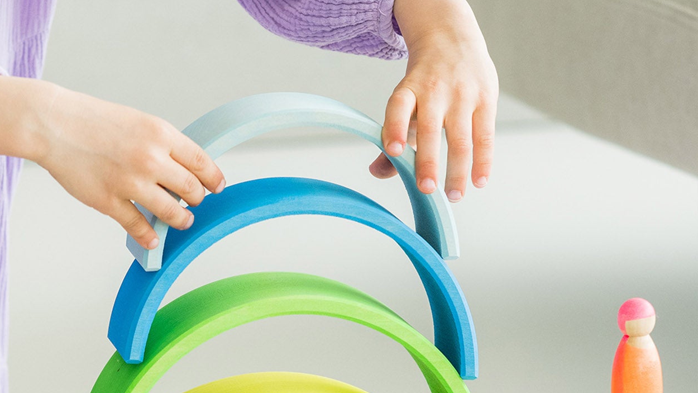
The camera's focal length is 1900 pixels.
Query: how far between point [432, 69] and the light blue wooden arch located at [278, 205]
A rough figure will do.
Result: Roughly 14 cm.
Query: Next, the distance between point [0, 124] and point [448, 334]. A rough figure will do.
Result: Roughly 32 cm.
Query: What's the depth of the light blue wooden arch located at [278, 205] in this frame? A rough figure will do.
Result: Roughly 114 cm.
Query: Check whether the distance from the camera to point [0, 124] is below 61 cm.
Result: No.
Query: How much distance separates the camera from point [448, 334]? A rough figure will do.
Result: Roughly 122 cm.
